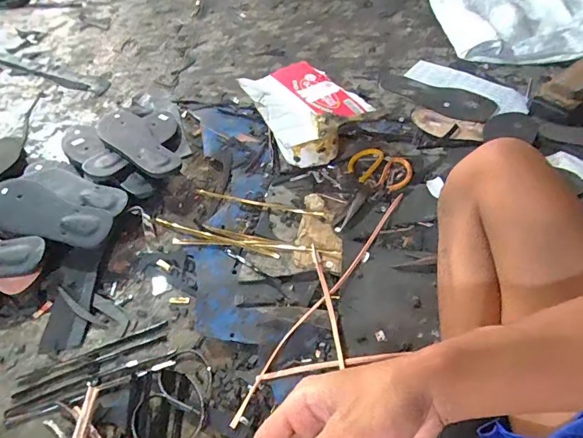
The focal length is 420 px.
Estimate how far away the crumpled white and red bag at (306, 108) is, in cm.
87.6
